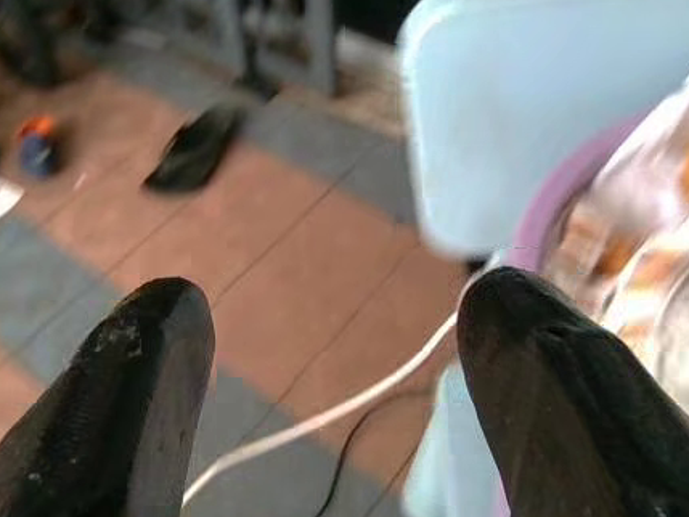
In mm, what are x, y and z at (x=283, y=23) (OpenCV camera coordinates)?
(-114, -431, 1196)

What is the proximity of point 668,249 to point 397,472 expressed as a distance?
0.634 meters

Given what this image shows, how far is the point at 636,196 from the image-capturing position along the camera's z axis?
0.339 metres

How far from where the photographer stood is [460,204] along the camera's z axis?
1.432 ft

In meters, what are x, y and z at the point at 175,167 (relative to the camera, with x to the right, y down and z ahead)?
(-0.291, -0.155, 1.103)

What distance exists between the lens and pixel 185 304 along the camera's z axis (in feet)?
0.290

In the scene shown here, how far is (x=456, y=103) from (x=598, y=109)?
8.3 centimetres

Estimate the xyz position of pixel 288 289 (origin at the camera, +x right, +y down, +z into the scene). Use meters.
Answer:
(-0.089, 0.049, 1.001)

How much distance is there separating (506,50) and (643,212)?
116 millimetres

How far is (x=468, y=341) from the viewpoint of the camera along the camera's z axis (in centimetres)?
10.3

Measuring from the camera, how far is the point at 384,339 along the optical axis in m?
0.950

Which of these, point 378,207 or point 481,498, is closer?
point 481,498

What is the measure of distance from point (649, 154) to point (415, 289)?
651mm

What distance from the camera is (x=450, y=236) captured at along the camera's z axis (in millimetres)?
456

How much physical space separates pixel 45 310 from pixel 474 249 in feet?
2.554

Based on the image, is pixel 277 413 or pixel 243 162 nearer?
pixel 277 413

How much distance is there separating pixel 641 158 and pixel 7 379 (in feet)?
2.979

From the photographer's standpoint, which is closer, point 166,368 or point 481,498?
point 166,368

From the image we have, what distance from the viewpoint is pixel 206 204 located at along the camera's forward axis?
1.102 meters

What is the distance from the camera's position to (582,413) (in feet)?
0.222

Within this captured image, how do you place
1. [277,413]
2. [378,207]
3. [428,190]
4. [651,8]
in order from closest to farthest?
[651,8], [428,190], [277,413], [378,207]

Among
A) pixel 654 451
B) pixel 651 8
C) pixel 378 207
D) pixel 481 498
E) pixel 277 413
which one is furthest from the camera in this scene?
pixel 378 207

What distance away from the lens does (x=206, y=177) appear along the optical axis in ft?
3.681
